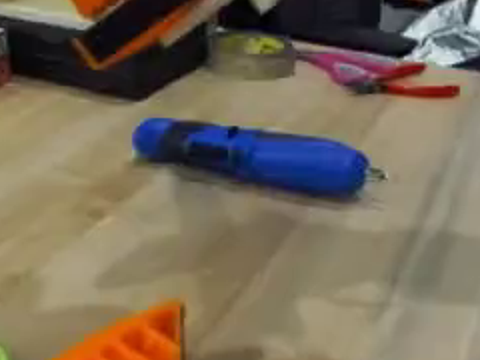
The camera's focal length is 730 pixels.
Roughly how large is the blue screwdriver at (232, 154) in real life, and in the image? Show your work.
Physical size ≈ 22.8 cm
Opposite edges: (132, 140), (383, 176)
Size in the image = √((383 − 132)² + (176 − 140)²) = 254 px
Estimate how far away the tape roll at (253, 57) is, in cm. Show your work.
Physical size ≈ 10.2 cm
Opposite edges: (209, 56), (295, 56)
Size in the image = 295 − 209 = 86 px
Depth = focal length × physical size ÷ size in the image = 730 × 10.2 ÷ 86 = 86.6 cm
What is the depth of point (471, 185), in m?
0.643
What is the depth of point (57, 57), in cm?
80.6
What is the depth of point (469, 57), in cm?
152.0
